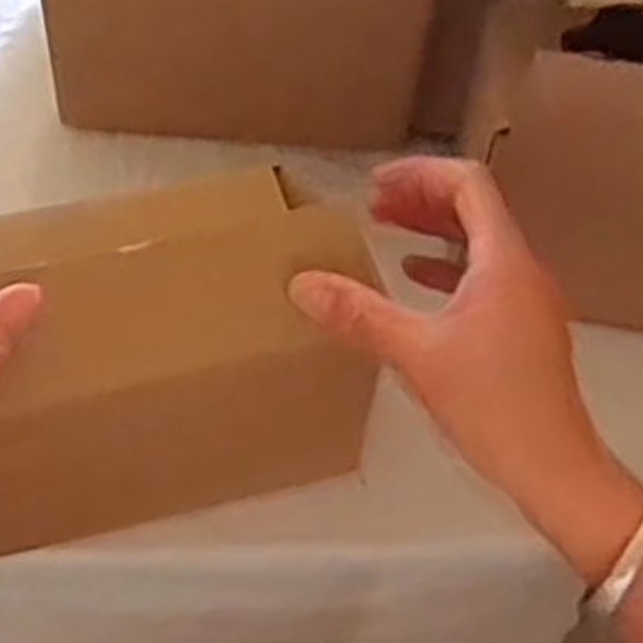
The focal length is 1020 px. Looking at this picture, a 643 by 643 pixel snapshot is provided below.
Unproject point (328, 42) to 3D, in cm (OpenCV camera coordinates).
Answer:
(0.4, -16.6, 59.6)

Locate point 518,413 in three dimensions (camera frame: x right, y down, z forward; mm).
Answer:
(73, 33, 395)

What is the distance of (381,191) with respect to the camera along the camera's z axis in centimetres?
45.8

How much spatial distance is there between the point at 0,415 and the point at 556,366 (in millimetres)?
229

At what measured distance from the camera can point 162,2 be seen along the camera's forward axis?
0.576m

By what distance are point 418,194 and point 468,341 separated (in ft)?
0.281

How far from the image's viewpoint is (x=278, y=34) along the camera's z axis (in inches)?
23.42

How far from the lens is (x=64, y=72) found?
61.4 centimetres

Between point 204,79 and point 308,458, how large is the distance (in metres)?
0.244

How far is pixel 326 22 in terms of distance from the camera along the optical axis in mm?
586

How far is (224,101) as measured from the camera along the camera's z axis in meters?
0.632

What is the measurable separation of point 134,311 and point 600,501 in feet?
0.640

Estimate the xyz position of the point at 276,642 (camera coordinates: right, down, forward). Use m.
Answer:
(-0.031, 0.212, 0.710)

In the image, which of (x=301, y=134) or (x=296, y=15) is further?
(x=301, y=134)

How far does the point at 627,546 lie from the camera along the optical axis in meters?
0.388

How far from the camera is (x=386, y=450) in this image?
53.4cm

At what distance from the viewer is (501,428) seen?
398mm

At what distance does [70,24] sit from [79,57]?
0.081ft

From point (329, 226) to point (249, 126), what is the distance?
0.699ft
